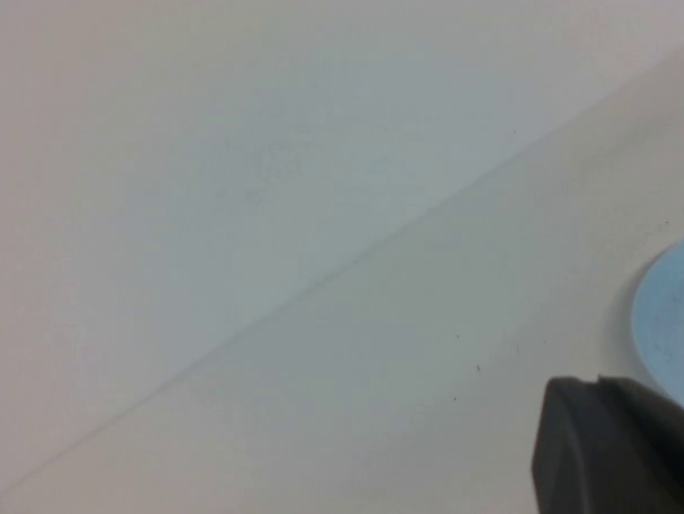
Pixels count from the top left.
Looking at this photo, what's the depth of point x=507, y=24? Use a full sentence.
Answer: The estimated depth of point x=507, y=24 from the camera is 0.559 m.
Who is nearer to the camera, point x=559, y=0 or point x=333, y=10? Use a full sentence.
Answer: Of the two, point x=559, y=0 and point x=333, y=10, the one nearest the camera is point x=333, y=10.
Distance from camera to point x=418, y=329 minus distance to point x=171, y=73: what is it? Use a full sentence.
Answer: The depth gap between point x=171, y=73 and the farther point x=418, y=329 is 0.086 m.
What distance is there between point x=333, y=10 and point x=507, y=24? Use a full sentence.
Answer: The estimated distance from point x=507, y=24 to point x=333, y=10 is 0.156 m.
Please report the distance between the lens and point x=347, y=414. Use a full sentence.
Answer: Measured from the camera, point x=347, y=414 is 0.515 m away.
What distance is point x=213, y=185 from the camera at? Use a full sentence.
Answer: From the viewpoint of this photo, point x=213, y=185 is 0.520 m away.
